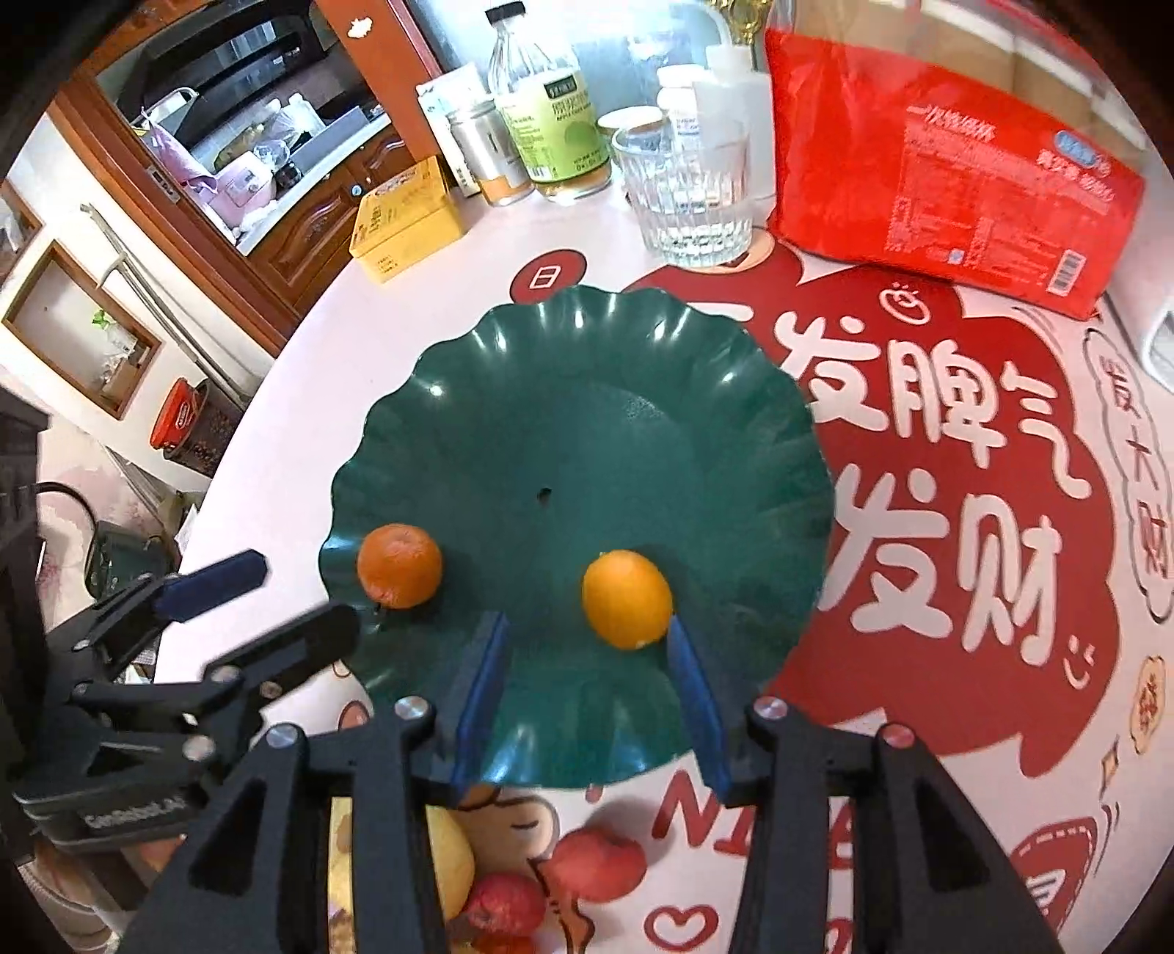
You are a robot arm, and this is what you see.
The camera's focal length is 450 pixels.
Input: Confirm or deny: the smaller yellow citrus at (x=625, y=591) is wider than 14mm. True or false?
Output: True.
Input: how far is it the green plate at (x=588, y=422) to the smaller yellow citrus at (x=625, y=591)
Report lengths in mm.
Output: Roughly 95mm.
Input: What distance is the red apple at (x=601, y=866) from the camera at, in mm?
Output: Roughly 118mm.
